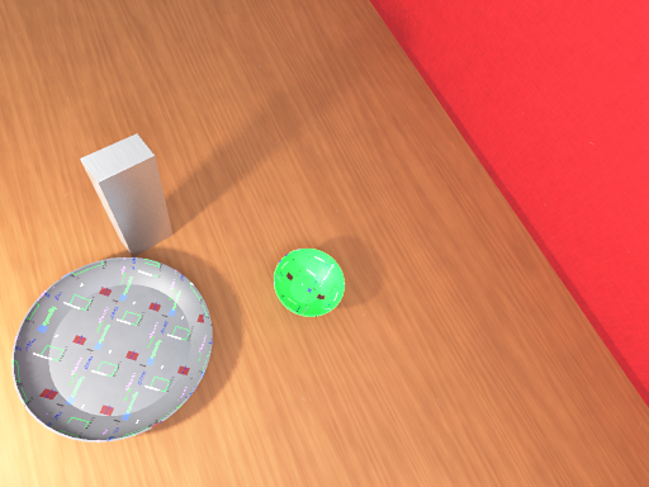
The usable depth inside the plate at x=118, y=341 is 31mm.
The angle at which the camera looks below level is 62 deg.
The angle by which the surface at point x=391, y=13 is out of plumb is 0 deg.
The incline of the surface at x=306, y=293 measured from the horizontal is 0 deg.
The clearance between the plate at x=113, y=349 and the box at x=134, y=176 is 13mm.
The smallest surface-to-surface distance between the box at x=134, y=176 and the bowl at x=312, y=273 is 176mm.
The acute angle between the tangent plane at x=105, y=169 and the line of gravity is 89 deg.
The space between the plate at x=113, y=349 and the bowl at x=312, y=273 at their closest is 100mm.
